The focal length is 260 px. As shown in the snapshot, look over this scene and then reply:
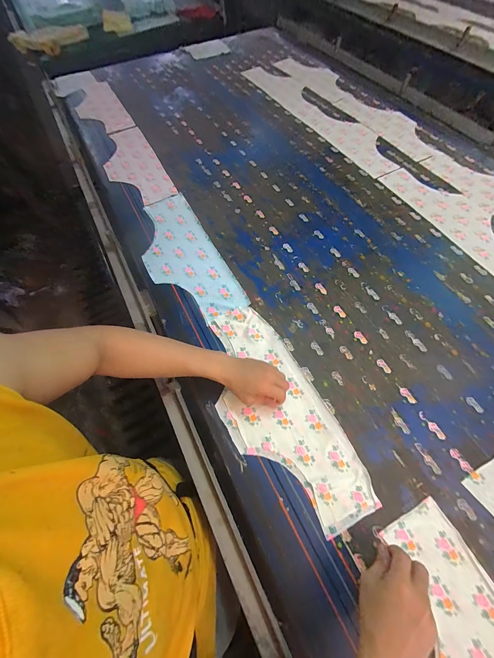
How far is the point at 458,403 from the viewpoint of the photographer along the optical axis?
526 mm

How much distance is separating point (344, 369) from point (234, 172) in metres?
0.745

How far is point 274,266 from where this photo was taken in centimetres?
70.7

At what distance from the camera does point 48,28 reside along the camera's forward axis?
1635 millimetres

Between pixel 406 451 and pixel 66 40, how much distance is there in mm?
2986

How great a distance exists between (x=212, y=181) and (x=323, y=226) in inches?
16.06

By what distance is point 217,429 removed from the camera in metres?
0.525

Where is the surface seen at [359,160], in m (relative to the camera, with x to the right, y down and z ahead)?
(0.396, -0.594, 0.931)

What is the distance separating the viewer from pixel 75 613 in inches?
7.88

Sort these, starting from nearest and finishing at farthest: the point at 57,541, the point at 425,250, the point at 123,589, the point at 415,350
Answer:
the point at 57,541 < the point at 123,589 < the point at 415,350 < the point at 425,250

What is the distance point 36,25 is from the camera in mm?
1636

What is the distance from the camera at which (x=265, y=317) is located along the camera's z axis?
62.7 cm

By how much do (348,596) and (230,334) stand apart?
48.1 cm

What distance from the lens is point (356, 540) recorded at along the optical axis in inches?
17.01

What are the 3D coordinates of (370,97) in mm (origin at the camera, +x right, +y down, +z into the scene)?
(557, -1039, 1190)

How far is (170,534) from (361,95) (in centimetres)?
170.1

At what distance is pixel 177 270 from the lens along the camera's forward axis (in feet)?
2.320

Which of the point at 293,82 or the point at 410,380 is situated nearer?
the point at 410,380

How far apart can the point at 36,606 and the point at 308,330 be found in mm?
546

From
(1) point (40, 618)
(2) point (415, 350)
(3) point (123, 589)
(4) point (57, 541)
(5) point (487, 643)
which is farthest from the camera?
(2) point (415, 350)

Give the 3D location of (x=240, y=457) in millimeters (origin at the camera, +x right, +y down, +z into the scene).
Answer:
(-12, 240, 496)

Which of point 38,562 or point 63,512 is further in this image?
point 63,512

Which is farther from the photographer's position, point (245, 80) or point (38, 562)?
point (245, 80)
